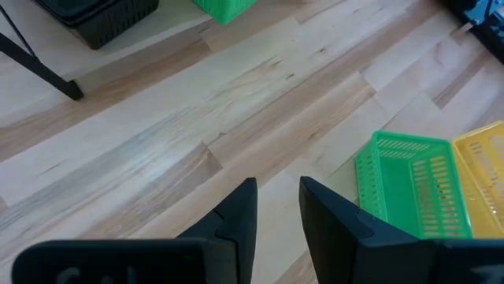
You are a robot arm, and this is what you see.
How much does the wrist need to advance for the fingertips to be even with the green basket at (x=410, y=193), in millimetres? The green basket at (x=410, y=193) is 206 millimetres ahead.
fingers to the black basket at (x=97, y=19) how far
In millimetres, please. Something like 222 millimetres.
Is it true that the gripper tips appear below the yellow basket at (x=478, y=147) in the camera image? Yes.
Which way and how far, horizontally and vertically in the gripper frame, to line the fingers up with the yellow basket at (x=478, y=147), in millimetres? Shift 331 millimetres right and 80 millimetres down.
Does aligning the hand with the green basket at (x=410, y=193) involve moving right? yes
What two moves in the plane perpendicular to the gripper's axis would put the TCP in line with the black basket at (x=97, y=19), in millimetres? It's 147 millimetres left and 83 millimetres up.
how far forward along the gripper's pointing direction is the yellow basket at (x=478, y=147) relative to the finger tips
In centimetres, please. 26.6 centimetres in the pointing direction.
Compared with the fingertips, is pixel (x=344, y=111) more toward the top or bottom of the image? Pixel (x=344, y=111) is nearer the top of the image than the fingertips.
